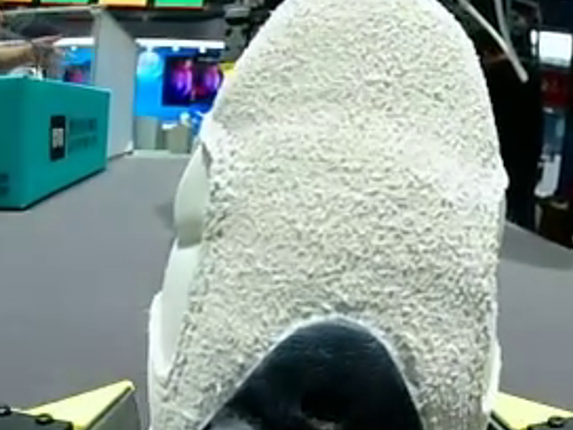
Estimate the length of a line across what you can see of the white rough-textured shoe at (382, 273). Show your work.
Real size ≈ 5.2 cm
Endpoints: (175, 243), (496, 290)
Size in the image = √((496 − 175)² + (290 − 243)²) = 324 px
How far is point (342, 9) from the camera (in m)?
0.067
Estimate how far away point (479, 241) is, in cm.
6.5
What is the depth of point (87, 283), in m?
0.245
